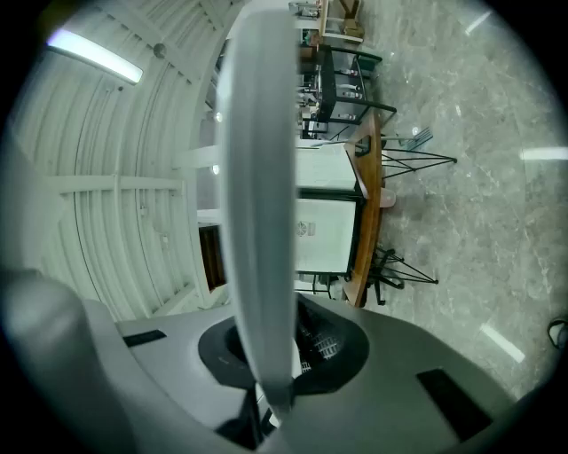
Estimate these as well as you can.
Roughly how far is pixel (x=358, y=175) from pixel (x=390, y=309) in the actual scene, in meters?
about 1.418 m
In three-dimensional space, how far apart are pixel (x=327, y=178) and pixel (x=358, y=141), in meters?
about 0.310 m
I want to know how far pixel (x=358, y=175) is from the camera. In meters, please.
about 0.593 m
